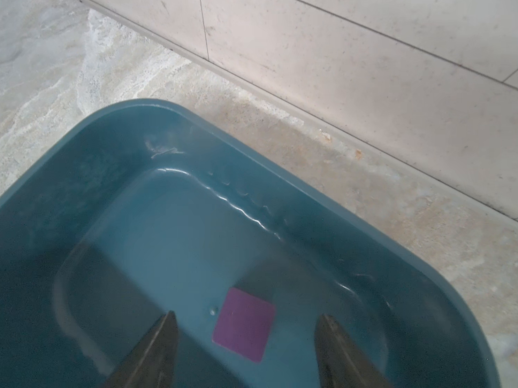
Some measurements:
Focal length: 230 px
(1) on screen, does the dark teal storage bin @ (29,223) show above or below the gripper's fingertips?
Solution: above
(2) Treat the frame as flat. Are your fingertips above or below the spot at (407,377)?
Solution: above
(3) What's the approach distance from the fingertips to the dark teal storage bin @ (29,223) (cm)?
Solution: 6 centimetres
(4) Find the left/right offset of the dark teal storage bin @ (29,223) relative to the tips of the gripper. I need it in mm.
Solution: left: 133 millimetres
